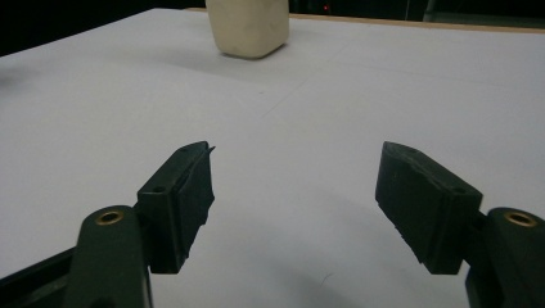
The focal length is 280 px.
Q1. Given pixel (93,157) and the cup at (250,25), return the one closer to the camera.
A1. pixel (93,157)

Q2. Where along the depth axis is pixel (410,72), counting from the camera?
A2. ~11.0 inches

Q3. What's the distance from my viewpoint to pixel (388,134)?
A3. ~8.1 inches

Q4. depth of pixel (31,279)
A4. ~2.4 inches

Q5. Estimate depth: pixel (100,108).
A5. ~11.1 inches

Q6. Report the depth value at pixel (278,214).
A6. ~6.3 inches

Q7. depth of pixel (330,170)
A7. ~7.2 inches

